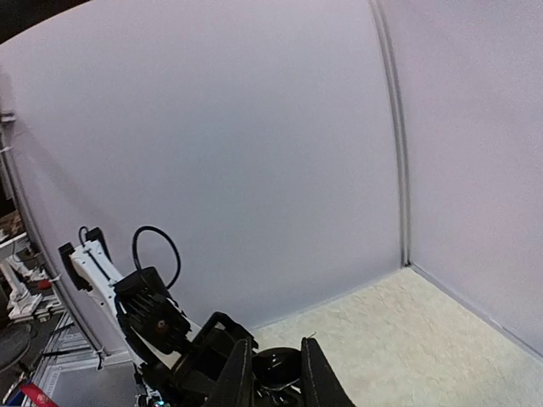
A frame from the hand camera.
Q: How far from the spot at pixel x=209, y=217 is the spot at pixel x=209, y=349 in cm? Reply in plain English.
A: The direct distance between the spot at pixel x=209, y=349 and the spot at pixel x=209, y=217 works out to 48.2 cm.
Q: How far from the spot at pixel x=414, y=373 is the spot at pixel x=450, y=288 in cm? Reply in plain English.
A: The direct distance between the spot at pixel x=450, y=288 and the spot at pixel x=414, y=373 works out to 32.5 cm.
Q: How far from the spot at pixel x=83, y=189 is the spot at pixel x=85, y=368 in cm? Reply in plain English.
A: The direct distance between the spot at pixel x=85, y=368 and the spot at pixel x=83, y=189 works out to 54.9 cm.
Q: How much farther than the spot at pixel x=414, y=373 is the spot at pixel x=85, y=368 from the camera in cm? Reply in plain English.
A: Seen from the camera, the spot at pixel x=85, y=368 lies further off than the spot at pixel x=414, y=373 by about 15.8 cm.
